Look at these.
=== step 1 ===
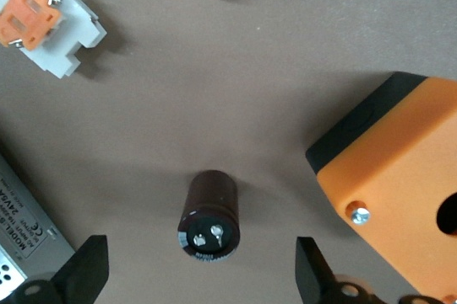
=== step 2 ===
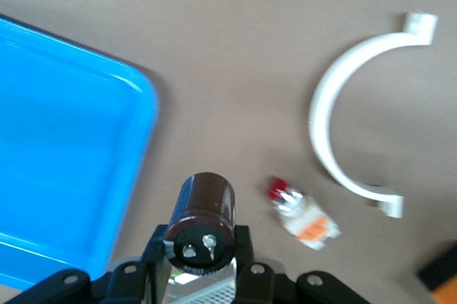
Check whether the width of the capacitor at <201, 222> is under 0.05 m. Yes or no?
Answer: yes
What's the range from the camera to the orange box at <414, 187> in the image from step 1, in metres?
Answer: around 0.123 m
